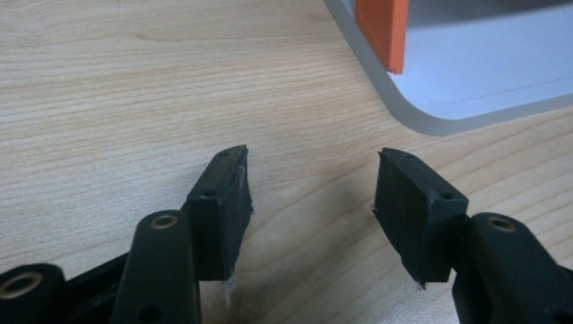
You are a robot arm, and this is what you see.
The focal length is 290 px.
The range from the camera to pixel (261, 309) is 9 cm.
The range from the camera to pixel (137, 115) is 12 cm.
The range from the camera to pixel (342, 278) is 10 cm.
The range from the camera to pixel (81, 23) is 14 cm.
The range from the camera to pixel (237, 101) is 13 cm.
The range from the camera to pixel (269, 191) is 11 cm.
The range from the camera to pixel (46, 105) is 12 cm.
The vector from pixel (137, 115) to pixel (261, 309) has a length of 9 cm.
